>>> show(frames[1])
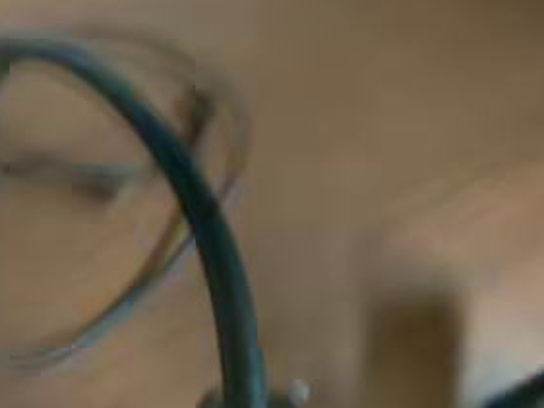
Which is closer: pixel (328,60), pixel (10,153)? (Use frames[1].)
pixel (10,153)
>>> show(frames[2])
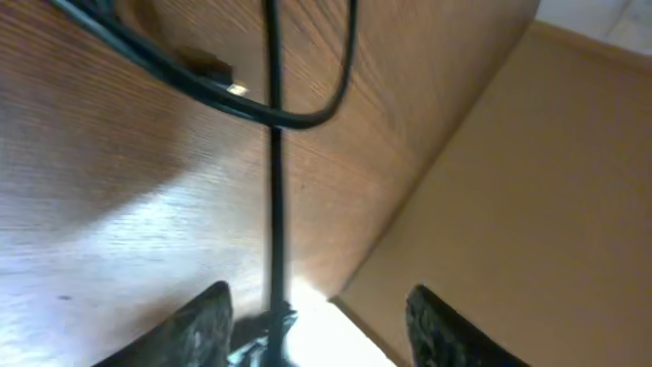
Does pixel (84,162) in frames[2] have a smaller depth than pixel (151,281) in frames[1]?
yes
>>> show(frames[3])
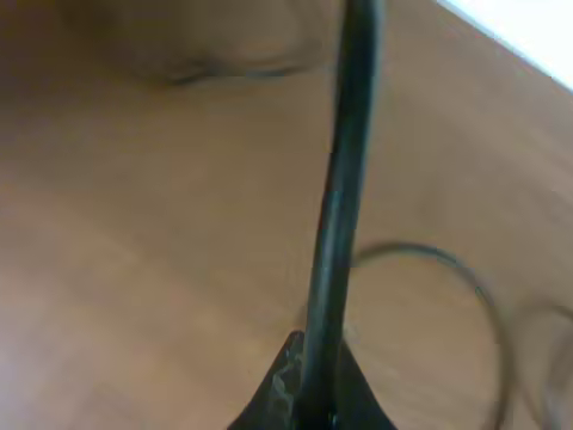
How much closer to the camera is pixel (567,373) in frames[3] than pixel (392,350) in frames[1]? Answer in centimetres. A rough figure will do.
10
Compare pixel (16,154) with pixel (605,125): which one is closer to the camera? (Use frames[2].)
pixel (16,154)
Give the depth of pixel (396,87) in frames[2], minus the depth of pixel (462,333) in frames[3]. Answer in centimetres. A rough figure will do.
6
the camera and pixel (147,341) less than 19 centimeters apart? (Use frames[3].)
no
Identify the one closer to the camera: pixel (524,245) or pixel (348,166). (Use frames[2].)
pixel (348,166)
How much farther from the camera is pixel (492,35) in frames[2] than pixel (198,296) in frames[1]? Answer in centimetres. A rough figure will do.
18
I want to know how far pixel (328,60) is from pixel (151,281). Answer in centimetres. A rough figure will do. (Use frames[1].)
27
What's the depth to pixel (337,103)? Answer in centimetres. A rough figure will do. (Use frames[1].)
52
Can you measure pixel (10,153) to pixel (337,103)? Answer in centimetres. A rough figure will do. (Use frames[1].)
26
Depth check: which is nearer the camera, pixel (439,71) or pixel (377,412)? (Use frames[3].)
pixel (377,412)
